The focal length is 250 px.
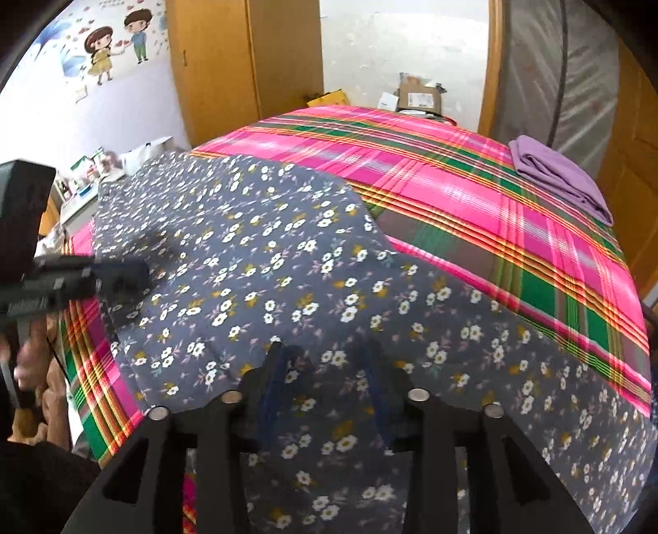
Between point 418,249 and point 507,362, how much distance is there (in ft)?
0.35

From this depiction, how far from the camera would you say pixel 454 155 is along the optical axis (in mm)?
326

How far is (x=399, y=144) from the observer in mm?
343

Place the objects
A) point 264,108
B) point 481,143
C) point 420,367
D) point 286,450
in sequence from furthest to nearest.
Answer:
point 264,108
point 481,143
point 420,367
point 286,450

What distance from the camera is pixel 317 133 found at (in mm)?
385

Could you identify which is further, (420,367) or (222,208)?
(222,208)

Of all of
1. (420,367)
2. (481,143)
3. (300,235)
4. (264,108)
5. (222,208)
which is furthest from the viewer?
(264,108)

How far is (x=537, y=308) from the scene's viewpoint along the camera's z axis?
0.14m

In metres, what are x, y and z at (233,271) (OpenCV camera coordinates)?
(-0.066, -0.007, 0.167)

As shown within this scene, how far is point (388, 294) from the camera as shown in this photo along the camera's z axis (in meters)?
0.14

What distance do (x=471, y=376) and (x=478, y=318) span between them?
35mm

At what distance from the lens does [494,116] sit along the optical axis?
88.1 cm

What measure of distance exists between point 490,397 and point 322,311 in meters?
0.10

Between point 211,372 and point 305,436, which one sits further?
point 211,372

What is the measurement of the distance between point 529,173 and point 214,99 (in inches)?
54.91

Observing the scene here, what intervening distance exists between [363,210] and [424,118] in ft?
1.63

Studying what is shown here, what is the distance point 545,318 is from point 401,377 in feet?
0.47

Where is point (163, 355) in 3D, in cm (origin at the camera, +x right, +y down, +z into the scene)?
(-10.0, 4.4, 12.6)

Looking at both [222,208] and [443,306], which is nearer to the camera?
[443,306]

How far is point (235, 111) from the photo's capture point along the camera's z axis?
1019 millimetres

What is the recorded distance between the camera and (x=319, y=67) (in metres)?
1.13

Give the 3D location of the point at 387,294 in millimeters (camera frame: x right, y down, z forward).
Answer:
(34, 7, 145)

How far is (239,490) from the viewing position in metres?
0.04
